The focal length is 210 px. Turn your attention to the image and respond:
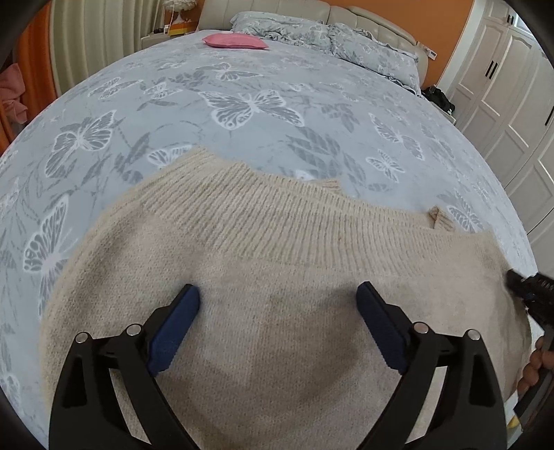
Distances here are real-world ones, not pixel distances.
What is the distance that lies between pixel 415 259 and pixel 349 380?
0.113 metres

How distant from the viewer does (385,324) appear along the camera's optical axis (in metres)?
0.075

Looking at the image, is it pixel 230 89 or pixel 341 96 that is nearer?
pixel 230 89

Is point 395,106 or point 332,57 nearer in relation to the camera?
point 395,106

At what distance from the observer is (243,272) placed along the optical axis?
0.115 meters

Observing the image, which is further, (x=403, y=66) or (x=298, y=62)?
(x=403, y=66)

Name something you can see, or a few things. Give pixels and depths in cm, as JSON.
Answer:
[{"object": "beige knit sweater", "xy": [277, 277], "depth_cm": 11.8}, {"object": "grey butterfly-print bedspread", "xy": [242, 104], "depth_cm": 27.0}]

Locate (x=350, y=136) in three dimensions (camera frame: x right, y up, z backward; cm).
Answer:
(10.8, 12.8, -27.9)

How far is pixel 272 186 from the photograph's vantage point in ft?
0.509

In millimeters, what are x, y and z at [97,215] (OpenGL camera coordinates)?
(-147, 8, -130)

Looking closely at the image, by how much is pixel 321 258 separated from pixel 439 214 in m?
0.175

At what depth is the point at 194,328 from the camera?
0.306 feet

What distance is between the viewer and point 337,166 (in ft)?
0.740

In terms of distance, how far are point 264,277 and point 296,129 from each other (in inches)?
8.14

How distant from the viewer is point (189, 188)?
13.3cm

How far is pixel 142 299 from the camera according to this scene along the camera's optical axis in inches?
3.58

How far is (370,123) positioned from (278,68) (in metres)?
0.292

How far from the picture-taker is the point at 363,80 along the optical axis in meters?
0.634
